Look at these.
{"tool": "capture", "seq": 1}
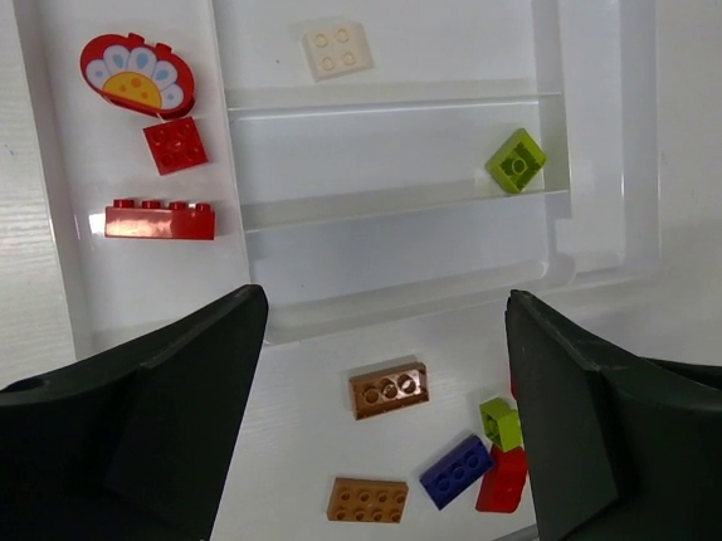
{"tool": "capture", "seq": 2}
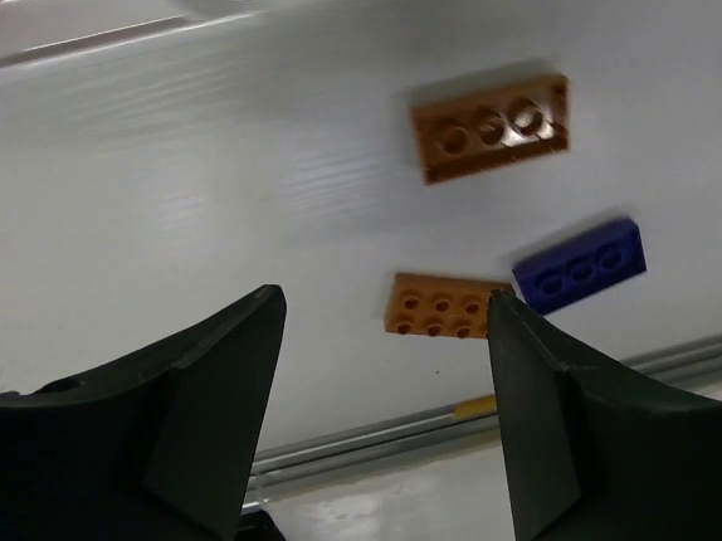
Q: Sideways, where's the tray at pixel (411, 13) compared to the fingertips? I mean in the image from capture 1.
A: 1.3 cm right
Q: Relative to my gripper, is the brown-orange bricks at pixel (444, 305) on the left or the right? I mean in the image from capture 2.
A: right
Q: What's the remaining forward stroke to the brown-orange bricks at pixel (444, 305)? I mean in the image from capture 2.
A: 5.3 cm
